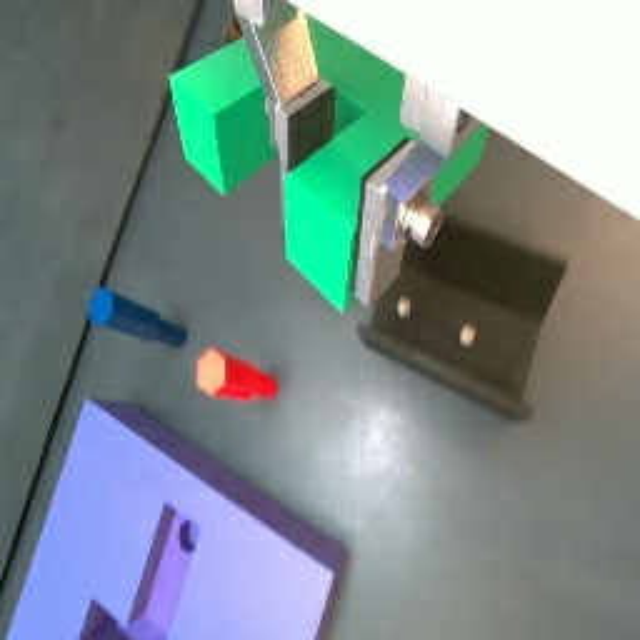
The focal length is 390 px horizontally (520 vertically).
**Report the depth value at pixel 523,183.
A: 0.205 meters B: 0.314 meters C: 0.480 meters**
B

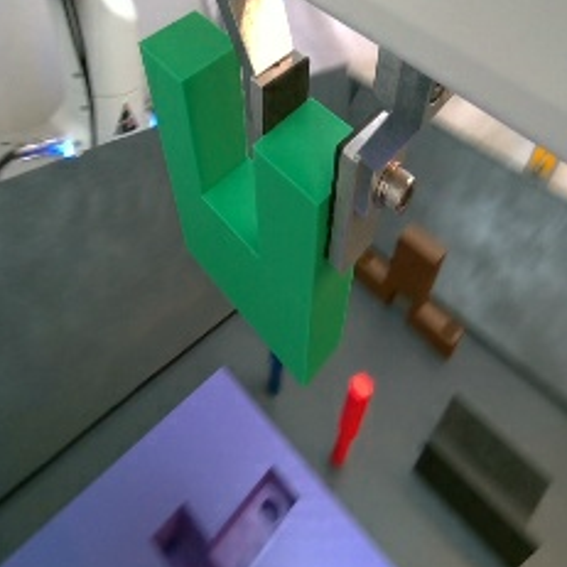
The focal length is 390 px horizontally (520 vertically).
**Report the depth value at pixel 308,38.
A: 0.317 meters B: 0.510 meters C: 1.320 meters D: 0.821 meters**
D

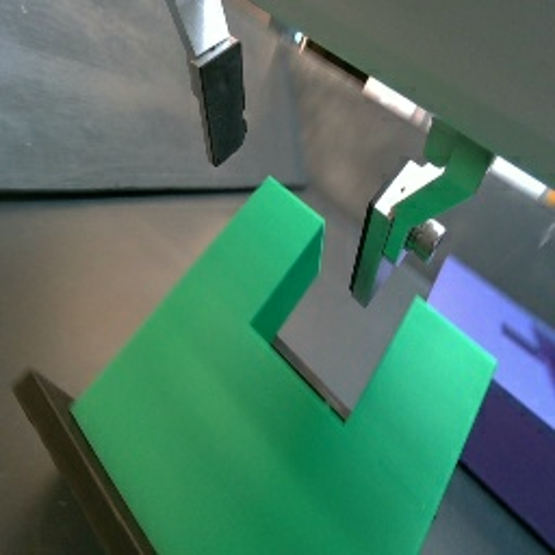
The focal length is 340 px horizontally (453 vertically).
**Report the depth value at pixel 324,360.
A: 0.139 meters B: 0.451 meters C: 0.250 meters D: 0.077 meters**
C

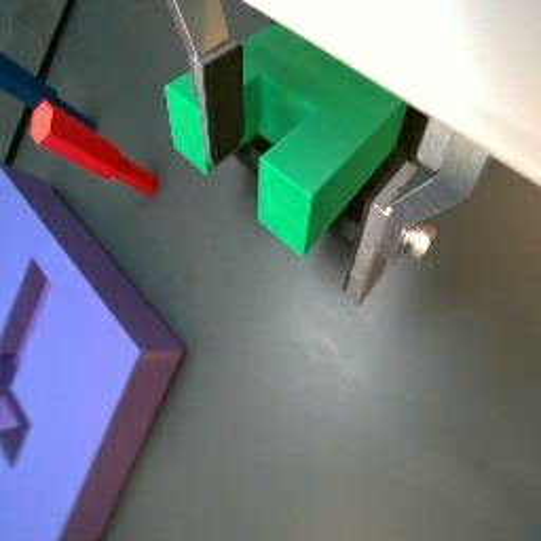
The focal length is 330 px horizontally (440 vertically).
**Report the depth value at pixel 256,451.
A: 0.500 meters B: 0.239 meters C: 0.114 meters D: 0.054 meters**
B

